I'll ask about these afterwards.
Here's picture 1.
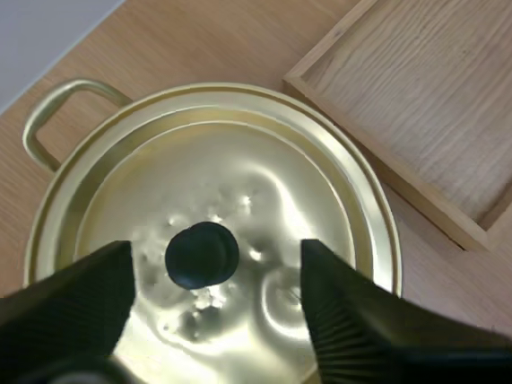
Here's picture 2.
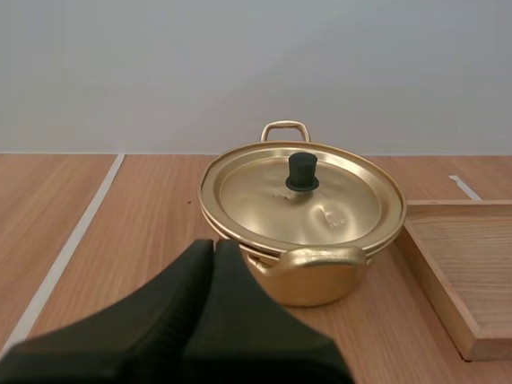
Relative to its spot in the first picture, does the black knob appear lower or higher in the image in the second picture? Higher.
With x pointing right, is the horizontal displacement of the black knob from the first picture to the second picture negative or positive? Positive.
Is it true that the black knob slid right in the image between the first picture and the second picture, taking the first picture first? Yes.
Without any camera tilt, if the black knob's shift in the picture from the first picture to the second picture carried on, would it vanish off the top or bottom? Top.
